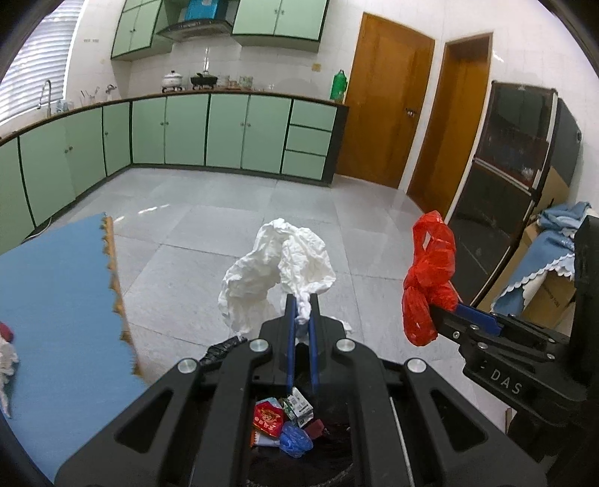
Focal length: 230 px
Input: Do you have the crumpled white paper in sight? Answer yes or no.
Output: yes
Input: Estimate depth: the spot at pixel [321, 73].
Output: 188.0cm
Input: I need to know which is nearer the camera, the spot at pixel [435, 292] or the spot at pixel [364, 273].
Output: the spot at pixel [435, 292]
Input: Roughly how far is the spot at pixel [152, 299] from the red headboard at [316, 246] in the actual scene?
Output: not in the image
